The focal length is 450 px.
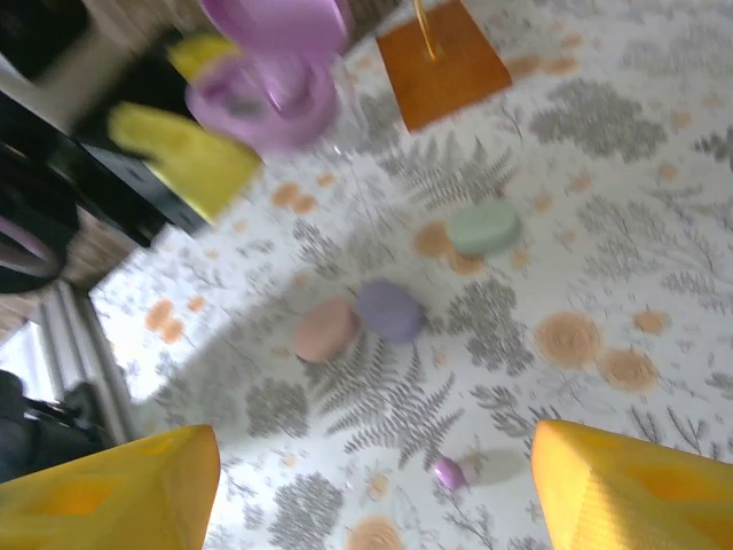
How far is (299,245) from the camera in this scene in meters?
0.48

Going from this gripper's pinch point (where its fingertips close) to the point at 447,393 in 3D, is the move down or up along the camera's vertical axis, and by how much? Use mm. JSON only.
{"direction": "down", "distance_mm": 52}

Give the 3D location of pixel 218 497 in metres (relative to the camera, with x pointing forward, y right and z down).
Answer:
(0.359, -0.123, 0.181)

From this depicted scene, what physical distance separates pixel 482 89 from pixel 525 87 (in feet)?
0.14

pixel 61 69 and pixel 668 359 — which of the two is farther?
pixel 668 359

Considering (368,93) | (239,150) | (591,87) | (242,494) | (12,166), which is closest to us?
(239,150)

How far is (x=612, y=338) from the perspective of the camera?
0.30m

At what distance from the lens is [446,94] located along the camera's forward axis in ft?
1.62

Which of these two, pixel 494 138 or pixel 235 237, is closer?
pixel 494 138

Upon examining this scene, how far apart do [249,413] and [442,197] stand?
267mm

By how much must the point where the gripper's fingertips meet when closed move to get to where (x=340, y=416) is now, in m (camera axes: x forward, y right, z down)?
(0.260, -0.024, 0.077)

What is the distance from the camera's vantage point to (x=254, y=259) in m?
0.50

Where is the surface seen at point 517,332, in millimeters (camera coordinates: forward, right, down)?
(332, 109, 43)

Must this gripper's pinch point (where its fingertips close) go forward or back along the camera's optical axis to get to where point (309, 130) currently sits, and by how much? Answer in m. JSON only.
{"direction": "forward", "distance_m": 0.063}

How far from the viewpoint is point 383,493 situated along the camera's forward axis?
1.016 feet

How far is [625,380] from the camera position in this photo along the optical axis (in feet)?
0.94

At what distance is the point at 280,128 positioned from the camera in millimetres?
155

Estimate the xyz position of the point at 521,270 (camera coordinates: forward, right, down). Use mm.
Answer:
(358, 122, -3)

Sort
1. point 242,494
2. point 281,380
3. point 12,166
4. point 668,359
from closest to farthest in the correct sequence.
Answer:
point 12,166 → point 668,359 → point 242,494 → point 281,380

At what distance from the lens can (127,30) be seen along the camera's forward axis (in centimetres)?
55.5

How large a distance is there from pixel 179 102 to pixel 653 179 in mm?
347

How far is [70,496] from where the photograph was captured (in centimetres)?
7.0

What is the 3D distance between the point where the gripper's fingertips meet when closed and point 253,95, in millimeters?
129

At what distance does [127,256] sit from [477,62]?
56.7 centimetres

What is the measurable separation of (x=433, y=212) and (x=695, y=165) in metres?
0.21

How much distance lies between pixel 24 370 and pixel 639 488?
2.306 ft
